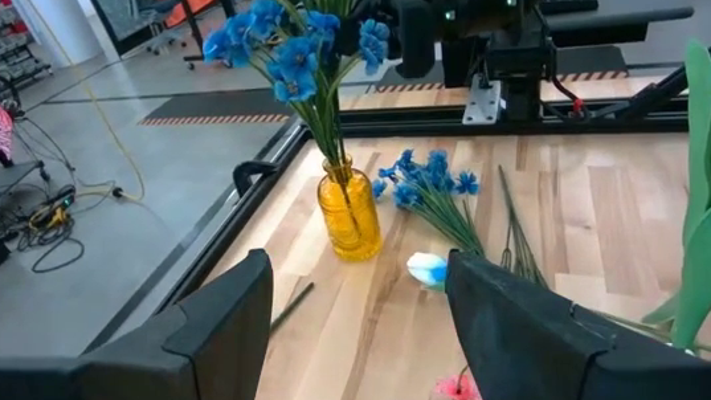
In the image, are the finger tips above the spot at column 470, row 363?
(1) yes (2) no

1

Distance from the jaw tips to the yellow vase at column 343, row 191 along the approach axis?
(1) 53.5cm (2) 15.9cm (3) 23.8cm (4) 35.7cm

4

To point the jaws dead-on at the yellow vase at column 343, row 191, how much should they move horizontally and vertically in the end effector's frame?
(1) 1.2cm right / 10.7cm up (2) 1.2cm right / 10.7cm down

2

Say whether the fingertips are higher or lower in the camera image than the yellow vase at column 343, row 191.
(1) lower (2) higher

1

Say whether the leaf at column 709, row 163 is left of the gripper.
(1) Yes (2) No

2

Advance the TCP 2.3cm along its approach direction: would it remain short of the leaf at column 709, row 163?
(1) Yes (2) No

1

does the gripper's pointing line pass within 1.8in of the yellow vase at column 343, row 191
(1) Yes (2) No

2

